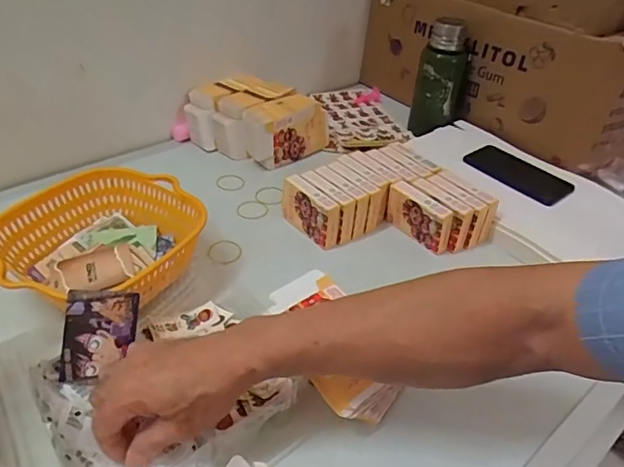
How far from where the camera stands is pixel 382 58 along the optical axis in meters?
1.128

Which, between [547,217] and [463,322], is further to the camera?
[547,217]

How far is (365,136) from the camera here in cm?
95.9

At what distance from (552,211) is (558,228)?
0.138 ft

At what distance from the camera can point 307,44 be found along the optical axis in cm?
118.4

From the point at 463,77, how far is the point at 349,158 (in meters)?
0.410

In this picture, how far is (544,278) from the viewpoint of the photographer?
1.162ft

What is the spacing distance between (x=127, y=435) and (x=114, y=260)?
234 millimetres

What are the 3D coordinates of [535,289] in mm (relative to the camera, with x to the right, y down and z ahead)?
(157, 39, 349)

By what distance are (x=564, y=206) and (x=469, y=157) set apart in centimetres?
17.6

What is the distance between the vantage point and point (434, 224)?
643 millimetres

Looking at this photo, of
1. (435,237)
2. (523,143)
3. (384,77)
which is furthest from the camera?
(384,77)

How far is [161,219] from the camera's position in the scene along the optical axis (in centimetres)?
64.2

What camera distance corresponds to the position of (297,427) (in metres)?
0.445

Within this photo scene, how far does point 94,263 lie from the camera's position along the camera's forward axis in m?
0.583

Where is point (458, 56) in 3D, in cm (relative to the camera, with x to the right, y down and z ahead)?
(27.2, -32.8, 92.2)

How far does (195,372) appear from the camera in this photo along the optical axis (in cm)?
36.9

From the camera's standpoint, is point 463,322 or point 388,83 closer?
point 463,322

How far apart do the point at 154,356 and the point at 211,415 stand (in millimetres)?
64

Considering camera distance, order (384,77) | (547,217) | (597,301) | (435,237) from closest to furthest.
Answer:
(597,301), (435,237), (547,217), (384,77)

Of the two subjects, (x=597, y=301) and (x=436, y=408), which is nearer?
(x=597, y=301)

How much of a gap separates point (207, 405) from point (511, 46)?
868 millimetres

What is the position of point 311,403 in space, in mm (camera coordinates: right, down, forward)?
(0, 155, 452)
